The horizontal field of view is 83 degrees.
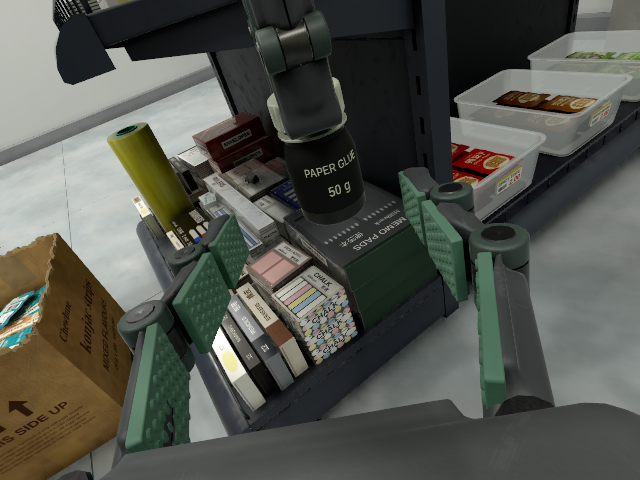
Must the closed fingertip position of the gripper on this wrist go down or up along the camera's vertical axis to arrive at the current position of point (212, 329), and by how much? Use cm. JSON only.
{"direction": "down", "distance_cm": 3.9}

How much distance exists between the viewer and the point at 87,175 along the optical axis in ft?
6.348

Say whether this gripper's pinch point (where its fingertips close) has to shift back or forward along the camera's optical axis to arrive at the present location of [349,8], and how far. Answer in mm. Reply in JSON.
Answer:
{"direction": "forward", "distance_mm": 177}

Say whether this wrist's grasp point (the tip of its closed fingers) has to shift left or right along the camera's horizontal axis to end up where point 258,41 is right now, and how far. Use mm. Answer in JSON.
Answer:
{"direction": "left", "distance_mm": 22}

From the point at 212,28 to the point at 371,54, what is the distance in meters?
0.264

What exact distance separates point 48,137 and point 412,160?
10.416 feet

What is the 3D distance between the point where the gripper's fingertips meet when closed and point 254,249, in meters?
0.472

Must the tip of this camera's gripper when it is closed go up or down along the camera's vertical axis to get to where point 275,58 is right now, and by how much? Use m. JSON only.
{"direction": "up", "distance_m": 0.062}

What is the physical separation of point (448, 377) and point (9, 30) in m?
3.337

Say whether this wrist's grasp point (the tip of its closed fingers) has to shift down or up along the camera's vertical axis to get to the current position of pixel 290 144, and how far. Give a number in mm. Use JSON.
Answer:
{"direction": "up", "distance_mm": 44}

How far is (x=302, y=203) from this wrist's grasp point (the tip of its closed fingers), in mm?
40

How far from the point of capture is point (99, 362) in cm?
64.6

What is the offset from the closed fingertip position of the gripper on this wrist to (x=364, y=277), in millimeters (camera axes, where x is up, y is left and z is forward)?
(-57, -62, 337)

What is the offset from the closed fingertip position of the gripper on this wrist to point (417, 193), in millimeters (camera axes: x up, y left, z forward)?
(14, -39, -23)

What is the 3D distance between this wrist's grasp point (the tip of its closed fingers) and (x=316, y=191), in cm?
3.1

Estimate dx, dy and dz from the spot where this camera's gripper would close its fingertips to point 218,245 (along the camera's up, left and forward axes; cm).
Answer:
(-0.7, 4.4, -1.2)

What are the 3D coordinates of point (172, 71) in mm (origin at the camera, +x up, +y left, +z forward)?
(1401, 1226, 3033)

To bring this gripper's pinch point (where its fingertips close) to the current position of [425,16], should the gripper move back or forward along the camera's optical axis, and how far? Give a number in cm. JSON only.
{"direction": "forward", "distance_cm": 21.2}

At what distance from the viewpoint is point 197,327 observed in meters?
0.127

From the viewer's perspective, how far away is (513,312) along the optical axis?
85 mm
